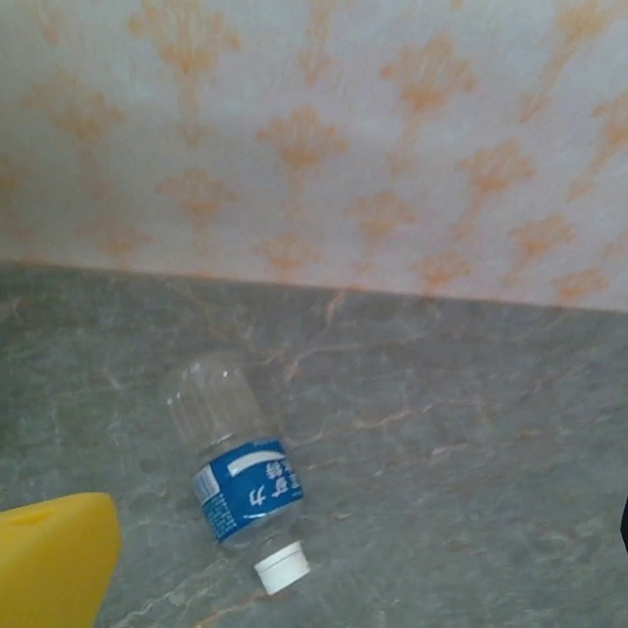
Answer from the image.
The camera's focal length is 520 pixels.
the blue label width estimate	5.9 cm
